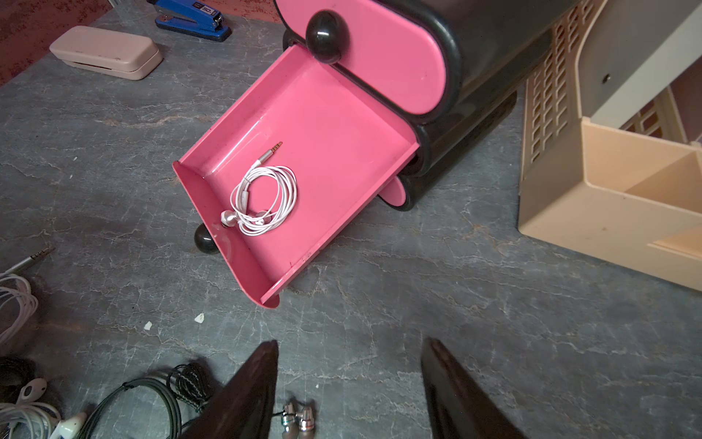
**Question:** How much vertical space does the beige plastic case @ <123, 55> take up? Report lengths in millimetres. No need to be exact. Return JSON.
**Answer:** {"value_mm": 31}

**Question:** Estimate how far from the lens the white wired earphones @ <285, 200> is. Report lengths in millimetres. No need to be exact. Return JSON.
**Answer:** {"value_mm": 238}

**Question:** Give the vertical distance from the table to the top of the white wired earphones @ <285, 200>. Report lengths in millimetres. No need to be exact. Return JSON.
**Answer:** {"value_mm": 53}

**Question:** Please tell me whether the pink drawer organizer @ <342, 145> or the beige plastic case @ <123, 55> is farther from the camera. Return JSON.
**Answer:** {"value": "beige plastic case"}

